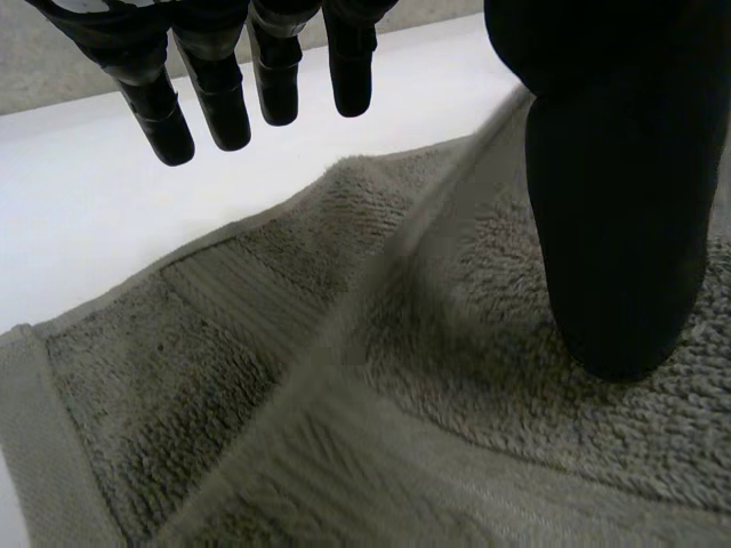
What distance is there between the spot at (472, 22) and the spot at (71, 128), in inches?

25 inches.

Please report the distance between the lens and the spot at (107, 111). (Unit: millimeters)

520 millimeters.

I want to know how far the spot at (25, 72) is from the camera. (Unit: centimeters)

52 centimeters.

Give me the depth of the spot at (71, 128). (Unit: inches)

19 inches.

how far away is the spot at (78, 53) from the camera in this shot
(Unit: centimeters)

54 centimeters.

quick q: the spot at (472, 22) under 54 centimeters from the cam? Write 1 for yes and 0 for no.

0

